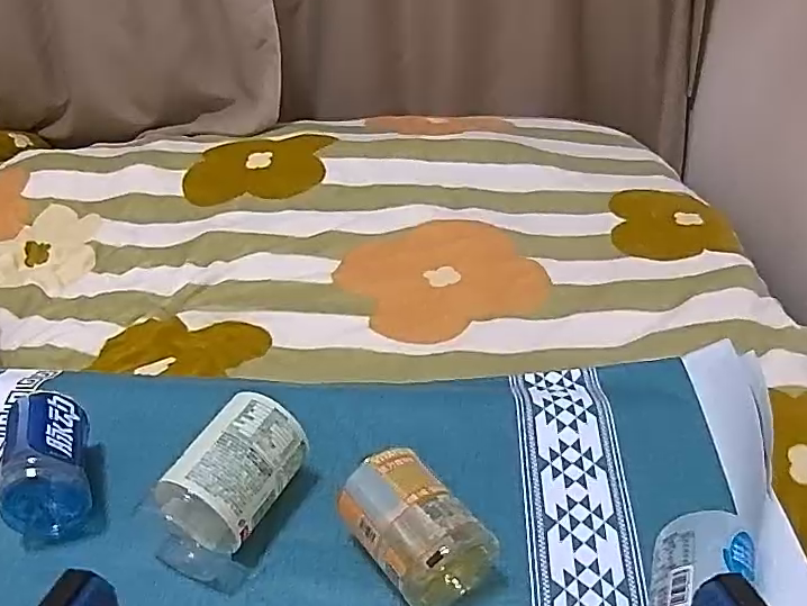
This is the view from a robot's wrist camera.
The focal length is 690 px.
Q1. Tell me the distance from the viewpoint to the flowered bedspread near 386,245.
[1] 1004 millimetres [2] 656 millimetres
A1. 1

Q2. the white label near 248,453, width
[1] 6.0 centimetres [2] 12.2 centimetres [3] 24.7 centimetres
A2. 1

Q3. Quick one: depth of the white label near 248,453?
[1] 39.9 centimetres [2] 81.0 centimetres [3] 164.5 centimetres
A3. 1

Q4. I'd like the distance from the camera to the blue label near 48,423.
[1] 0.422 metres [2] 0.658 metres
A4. 1

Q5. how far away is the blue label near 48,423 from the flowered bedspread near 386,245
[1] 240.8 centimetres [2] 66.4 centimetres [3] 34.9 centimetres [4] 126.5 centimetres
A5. 2

